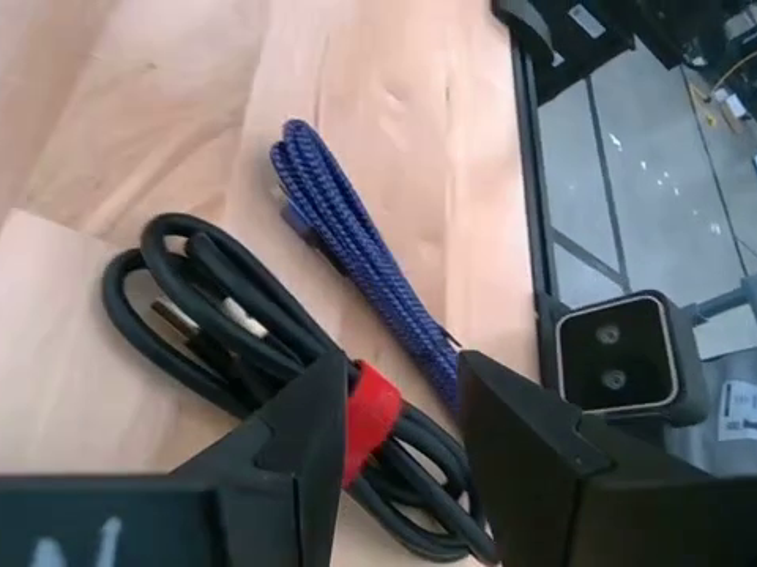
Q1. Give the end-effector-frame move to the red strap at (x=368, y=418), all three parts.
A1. Left: 0.8 centimetres, down: 1.8 centimetres, forward: 1.1 centimetres.

